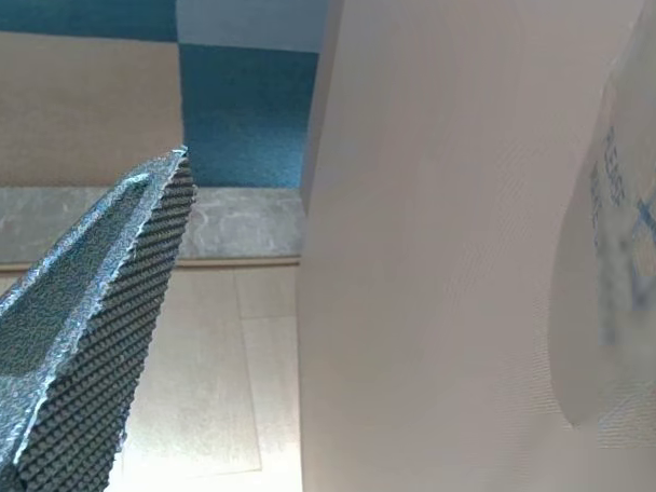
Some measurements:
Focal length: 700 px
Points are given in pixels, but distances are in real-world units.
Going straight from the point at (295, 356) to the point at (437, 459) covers 0.80 meters.
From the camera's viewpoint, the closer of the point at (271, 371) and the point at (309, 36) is the point at (271, 371).
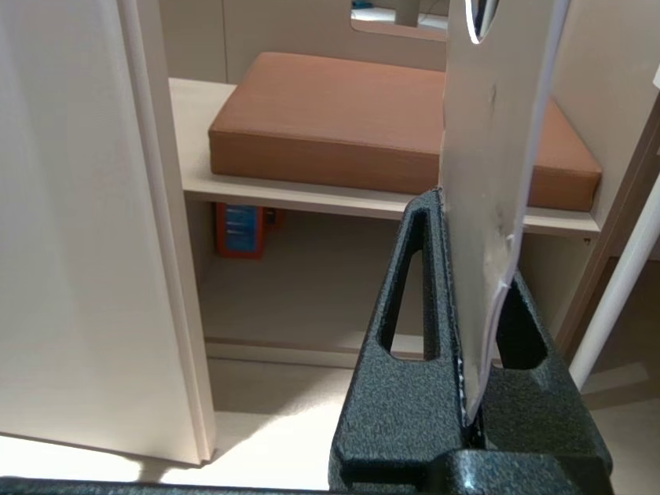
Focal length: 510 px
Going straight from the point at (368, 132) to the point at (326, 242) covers 0.48 meters.
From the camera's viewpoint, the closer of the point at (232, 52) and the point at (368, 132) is the point at (368, 132).
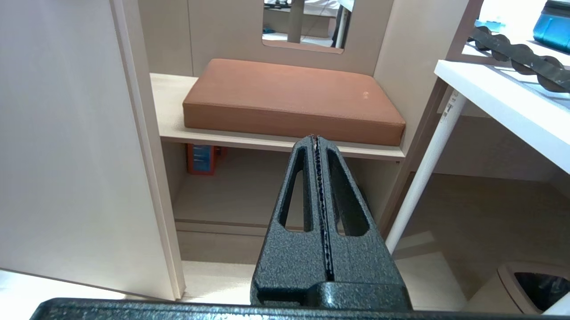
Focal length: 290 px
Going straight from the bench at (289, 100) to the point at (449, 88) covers 0.45 meters.
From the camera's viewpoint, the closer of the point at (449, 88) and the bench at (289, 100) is the point at (449, 88).
